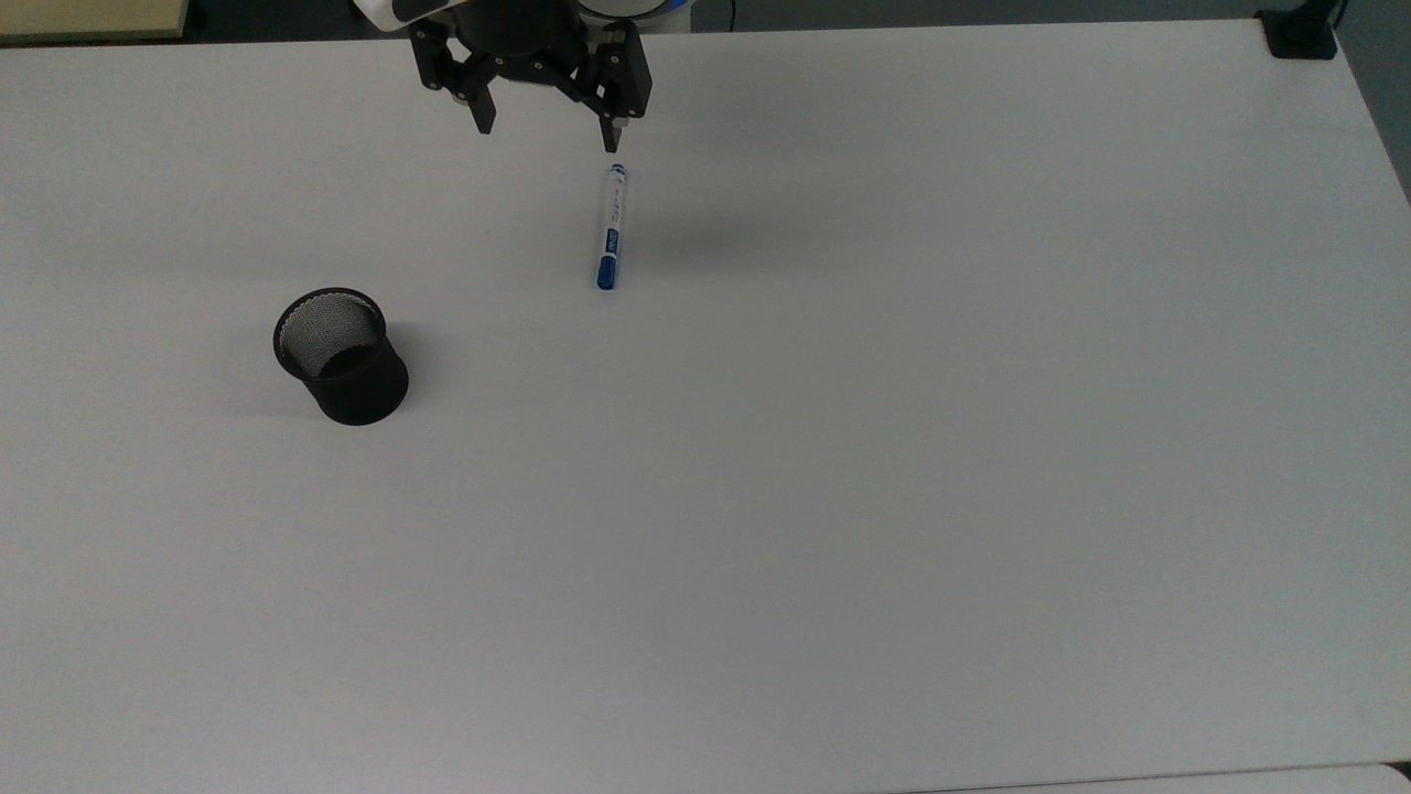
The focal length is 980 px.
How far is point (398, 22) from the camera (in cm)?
50.8
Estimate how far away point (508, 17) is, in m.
0.546
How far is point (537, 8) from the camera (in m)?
0.548
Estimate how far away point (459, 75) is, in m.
0.655
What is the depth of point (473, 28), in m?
0.560
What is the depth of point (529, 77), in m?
0.630
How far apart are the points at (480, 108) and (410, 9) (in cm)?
16.9
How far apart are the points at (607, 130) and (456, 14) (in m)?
0.135
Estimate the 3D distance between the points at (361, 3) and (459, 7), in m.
0.067
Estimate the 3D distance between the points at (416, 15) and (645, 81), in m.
0.171
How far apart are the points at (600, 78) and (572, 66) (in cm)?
3.6
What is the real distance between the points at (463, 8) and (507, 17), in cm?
2.6
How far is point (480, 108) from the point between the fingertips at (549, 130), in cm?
5.0
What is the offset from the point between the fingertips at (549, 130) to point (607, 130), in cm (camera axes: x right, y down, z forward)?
4.4, 0.8, -3.1
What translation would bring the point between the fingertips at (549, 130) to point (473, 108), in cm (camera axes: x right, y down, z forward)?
-4.8, -0.8, -2.5
